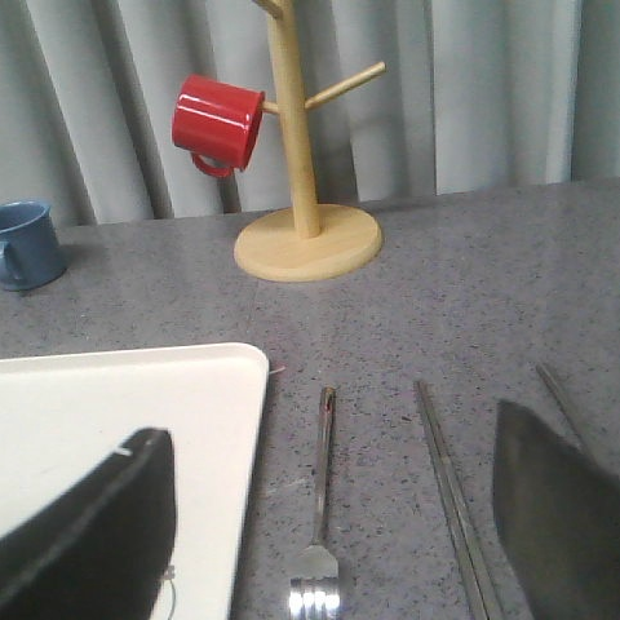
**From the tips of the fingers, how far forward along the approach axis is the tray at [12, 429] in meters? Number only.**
0.282

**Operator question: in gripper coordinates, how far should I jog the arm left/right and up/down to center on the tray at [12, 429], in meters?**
0.221 to the left; 0.171 down

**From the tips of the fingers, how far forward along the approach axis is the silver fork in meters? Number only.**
0.161

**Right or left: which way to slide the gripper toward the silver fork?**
left

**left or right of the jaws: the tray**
left

